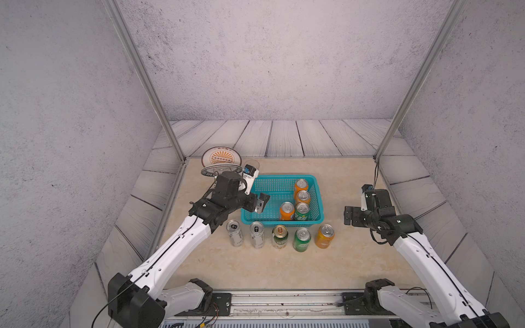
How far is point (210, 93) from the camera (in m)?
0.966
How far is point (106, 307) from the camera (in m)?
0.371
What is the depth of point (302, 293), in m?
0.779
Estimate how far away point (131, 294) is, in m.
0.440
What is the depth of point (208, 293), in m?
0.658
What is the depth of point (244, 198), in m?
0.660
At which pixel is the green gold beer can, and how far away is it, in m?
(279, 232), 0.812 m
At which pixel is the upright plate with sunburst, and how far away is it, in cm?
(213, 155), 103.4 cm
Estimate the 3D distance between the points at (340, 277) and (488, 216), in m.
0.514
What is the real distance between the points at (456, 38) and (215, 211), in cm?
102.1
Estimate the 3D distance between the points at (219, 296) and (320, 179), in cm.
72.8
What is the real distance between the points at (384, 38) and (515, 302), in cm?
94.1
